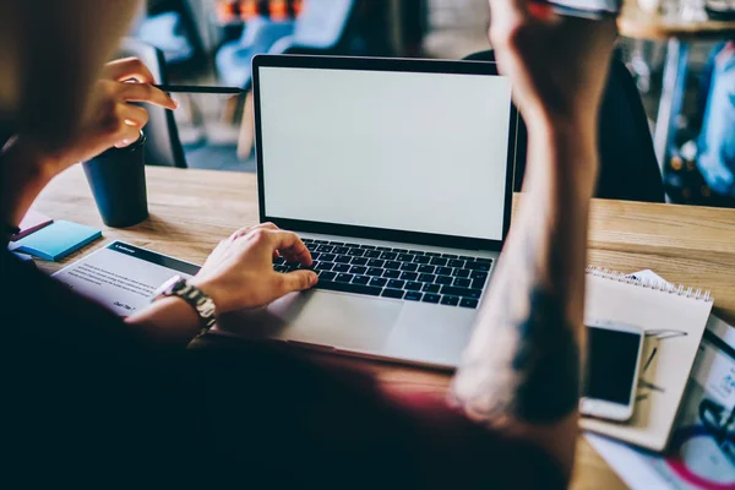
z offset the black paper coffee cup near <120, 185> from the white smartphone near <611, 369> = 0.327 m
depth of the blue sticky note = 1.152 m
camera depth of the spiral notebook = 0.886 m
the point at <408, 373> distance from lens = 0.899 m
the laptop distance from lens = 1.105 m
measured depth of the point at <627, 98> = 1.336 m
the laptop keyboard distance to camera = 1.041 m
